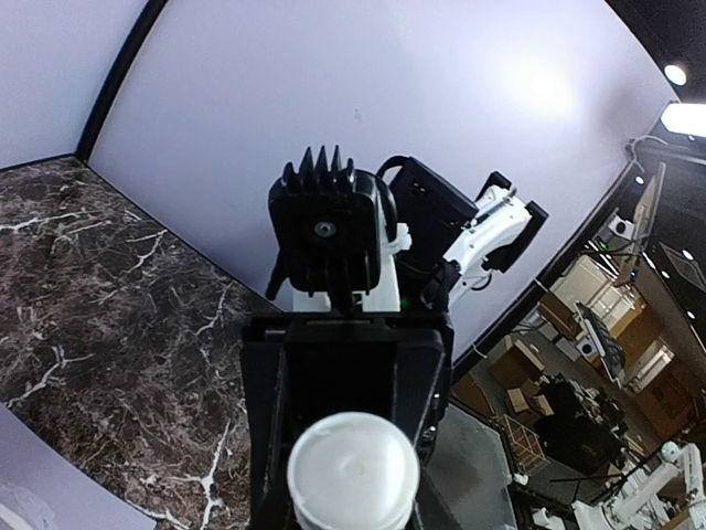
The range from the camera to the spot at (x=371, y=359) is 0.158 metres.
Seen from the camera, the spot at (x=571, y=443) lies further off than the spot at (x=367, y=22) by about 2.156 metres.
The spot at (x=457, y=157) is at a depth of 0.677 metres.
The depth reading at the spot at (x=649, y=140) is 0.550 metres.
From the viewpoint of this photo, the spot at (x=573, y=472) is 2.793 metres away.
